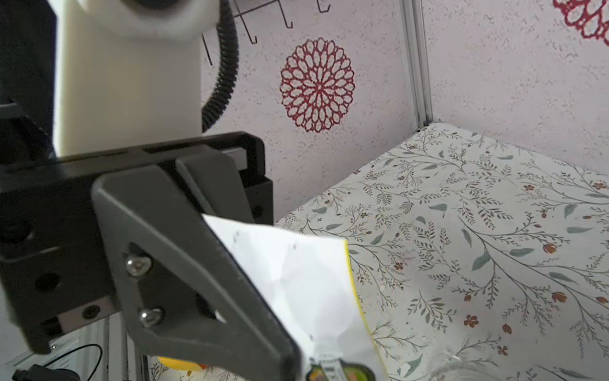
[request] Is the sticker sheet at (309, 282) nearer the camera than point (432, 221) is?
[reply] Yes
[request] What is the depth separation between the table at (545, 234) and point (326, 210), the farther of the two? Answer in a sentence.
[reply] Taking the table at (545, 234) as the reference, point (326, 210) is farther away by 228 millimeters.
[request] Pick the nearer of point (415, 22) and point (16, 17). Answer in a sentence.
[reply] Of point (415, 22) and point (16, 17), the one in front from the camera's view is point (16, 17).
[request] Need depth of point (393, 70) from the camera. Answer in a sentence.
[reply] The range from the camera to point (393, 70) is 777 millimeters.
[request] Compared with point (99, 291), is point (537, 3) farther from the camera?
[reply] Yes
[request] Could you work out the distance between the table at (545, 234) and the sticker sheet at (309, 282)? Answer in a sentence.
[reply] Taking depth into account, the table at (545, 234) and the sticker sheet at (309, 282) are 489 millimeters apart.
